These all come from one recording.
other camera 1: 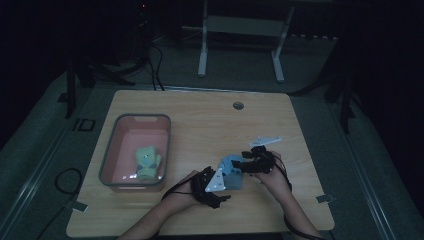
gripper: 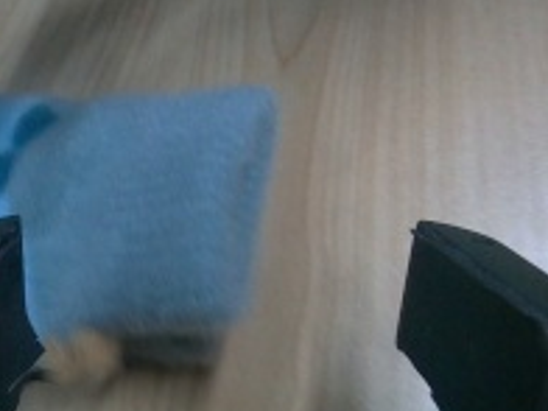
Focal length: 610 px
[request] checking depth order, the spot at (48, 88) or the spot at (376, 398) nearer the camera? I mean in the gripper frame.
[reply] spot at (376, 398)
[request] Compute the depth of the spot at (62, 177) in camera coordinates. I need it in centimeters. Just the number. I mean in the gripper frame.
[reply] 13.2
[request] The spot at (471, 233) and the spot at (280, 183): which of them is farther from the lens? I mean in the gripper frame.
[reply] spot at (280, 183)
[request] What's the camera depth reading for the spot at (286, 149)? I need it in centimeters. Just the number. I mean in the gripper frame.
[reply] 16.9
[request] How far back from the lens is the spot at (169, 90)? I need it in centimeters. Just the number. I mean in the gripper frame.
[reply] 18.3
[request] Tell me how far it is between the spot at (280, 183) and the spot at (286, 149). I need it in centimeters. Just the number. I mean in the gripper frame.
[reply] 1.1
